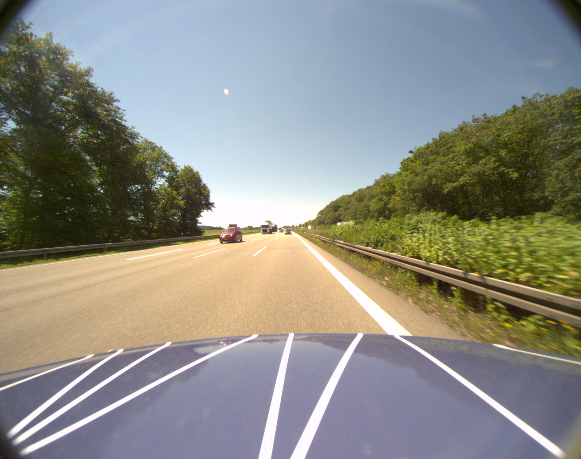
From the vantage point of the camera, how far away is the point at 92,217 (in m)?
19.5

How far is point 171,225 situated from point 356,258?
3470 cm

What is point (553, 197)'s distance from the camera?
24.2m

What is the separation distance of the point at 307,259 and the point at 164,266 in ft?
23.1

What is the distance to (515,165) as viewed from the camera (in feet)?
106

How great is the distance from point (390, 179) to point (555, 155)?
161 ft

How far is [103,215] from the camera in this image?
2041cm

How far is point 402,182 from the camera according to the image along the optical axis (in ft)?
171

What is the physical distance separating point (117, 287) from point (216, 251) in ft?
33.0

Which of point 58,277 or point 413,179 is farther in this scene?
point 413,179

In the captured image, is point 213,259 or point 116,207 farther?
point 116,207

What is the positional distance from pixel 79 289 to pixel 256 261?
6.31 metres

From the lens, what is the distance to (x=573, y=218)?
23097 millimetres

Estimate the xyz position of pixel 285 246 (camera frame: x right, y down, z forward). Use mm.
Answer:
(-543, 1341, 18102)

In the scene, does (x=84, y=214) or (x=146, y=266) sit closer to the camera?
(x=146, y=266)

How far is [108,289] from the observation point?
619 cm

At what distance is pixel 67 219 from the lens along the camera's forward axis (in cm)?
1969

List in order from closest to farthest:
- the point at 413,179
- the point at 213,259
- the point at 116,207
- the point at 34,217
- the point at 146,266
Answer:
the point at 146,266
the point at 213,259
the point at 34,217
the point at 116,207
the point at 413,179

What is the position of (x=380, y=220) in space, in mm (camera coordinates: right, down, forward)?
(25274, -3194, 57874)

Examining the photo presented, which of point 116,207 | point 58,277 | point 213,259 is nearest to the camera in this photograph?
point 58,277

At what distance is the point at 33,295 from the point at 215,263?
224 inches

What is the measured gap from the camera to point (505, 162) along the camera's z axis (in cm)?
3566

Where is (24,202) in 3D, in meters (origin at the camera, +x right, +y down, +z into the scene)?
(-23.25, -2.55, 17.75)
